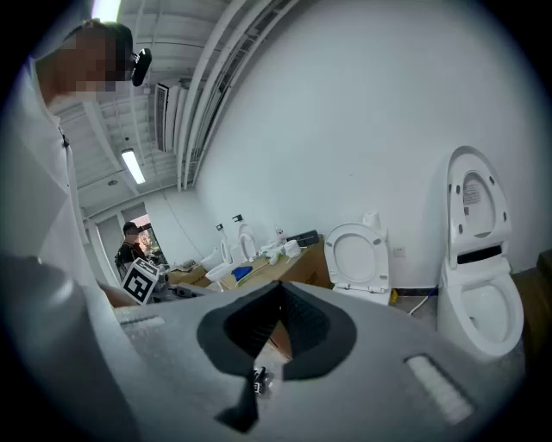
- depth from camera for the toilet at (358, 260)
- It's 63.8 cm away.
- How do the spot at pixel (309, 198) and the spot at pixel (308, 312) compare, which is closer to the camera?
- The spot at pixel (308, 312) sits closer.
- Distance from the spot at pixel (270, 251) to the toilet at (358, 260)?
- About 70.8 cm.
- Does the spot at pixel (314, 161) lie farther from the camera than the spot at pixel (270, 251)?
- No.
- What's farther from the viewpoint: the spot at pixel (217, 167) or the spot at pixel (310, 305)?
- I think the spot at pixel (217, 167).
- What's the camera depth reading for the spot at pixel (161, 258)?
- Looks like 273.0 cm.
